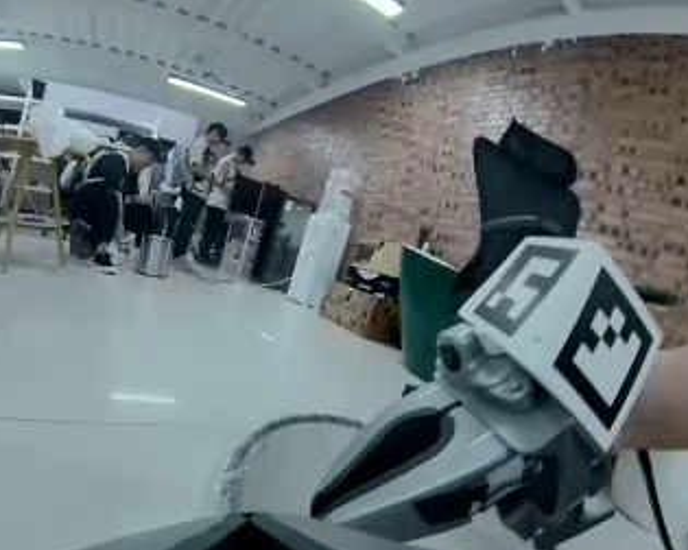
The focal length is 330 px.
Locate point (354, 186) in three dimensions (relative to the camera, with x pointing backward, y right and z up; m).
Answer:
(-3.193, 0.113, 0.822)

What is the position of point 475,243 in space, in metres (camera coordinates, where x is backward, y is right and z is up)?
(-2.413, 0.920, 0.239)

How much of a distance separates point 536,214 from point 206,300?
1.743 metres

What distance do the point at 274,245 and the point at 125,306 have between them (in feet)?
8.443

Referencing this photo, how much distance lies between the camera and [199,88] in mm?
4614

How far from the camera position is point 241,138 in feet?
20.544

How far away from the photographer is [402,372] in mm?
1747

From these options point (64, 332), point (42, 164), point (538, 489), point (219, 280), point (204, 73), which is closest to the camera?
point (538, 489)

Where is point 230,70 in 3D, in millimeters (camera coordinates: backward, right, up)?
(-4679, -1523, 3187)

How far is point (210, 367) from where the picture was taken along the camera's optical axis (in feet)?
3.028

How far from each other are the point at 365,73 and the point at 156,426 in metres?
4.384

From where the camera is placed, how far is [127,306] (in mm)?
1283

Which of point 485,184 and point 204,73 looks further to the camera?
point 204,73

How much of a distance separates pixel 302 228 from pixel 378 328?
5.978 feet

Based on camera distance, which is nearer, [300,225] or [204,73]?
[300,225]

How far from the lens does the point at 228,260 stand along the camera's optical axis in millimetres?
4328

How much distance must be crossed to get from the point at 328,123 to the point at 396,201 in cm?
185.5

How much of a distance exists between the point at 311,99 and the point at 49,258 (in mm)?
4177

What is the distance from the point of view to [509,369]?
0.509ft

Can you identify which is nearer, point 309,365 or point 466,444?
point 466,444

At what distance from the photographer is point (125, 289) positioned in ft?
5.223

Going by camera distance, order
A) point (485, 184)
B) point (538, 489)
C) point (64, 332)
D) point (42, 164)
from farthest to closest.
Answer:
point (42, 164)
point (485, 184)
point (64, 332)
point (538, 489)

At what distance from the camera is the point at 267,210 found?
428.1 cm
